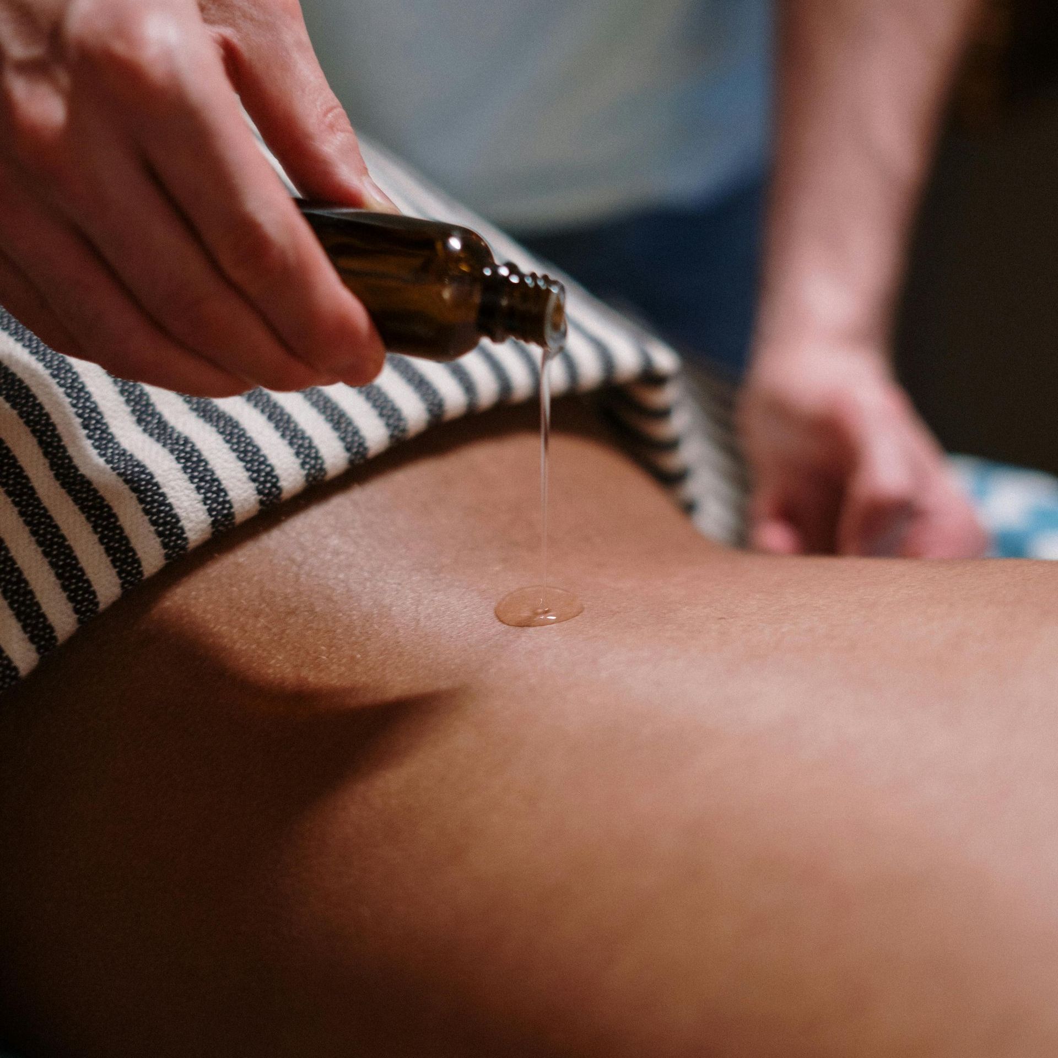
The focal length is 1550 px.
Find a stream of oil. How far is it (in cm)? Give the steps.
Location: (543, 593)
Edges: (536, 626), (547, 351)
Span in the image = sqrt((547 - 536)**2 + (626 - 351)**2) = 275 px
Real span ~ 6.9 cm
Distance = focal length * real span / span in the image = 1550 * 6.9 / 275 = 38.9 cm
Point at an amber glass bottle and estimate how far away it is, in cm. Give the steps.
Location: (436, 284)
Edges: (298, 205), (565, 334)
Span in the image = sqrt((565 - 298)**2 + (334 - 205)**2) = 297 px
Real span ~ 6.6 cm
Distance = focal length * real span / span in the image = 1550 * 6.6 / 297 = 34.4 cm
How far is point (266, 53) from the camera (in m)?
0.344
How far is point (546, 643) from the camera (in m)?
0.373
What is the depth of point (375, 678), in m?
0.372
